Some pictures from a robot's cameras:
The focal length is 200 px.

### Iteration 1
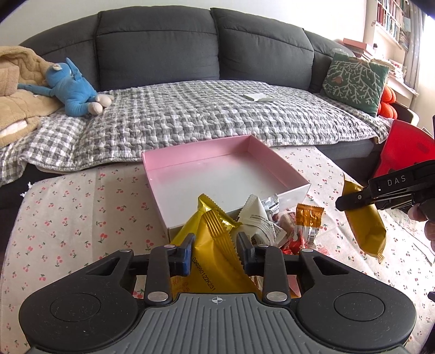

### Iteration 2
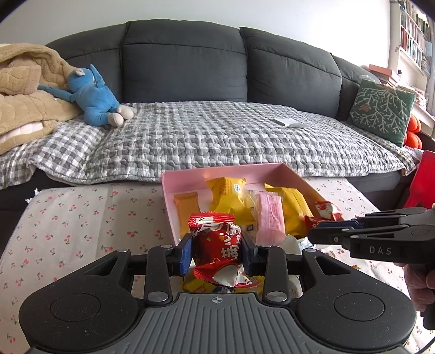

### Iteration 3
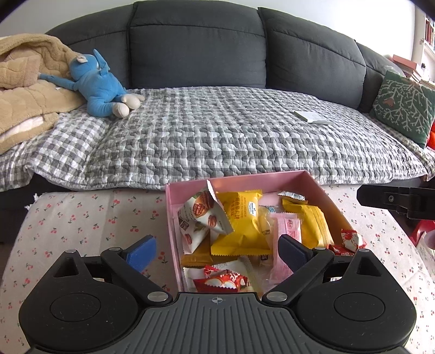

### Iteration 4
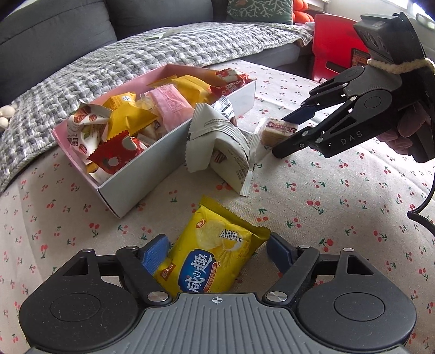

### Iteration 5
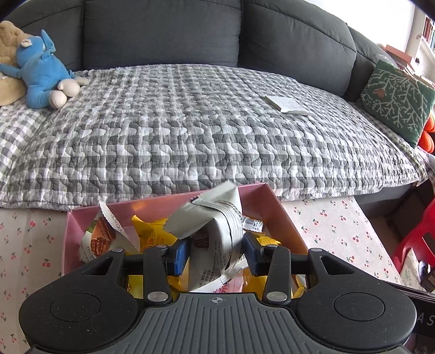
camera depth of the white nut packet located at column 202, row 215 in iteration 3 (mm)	237
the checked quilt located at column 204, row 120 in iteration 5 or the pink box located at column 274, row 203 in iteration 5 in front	pink box
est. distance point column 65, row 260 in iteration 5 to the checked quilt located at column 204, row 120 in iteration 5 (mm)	268
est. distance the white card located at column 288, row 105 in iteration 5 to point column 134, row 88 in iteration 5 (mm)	348
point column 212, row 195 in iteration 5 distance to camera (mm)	129
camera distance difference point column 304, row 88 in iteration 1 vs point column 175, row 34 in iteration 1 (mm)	314
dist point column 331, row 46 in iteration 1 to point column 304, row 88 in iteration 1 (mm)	468
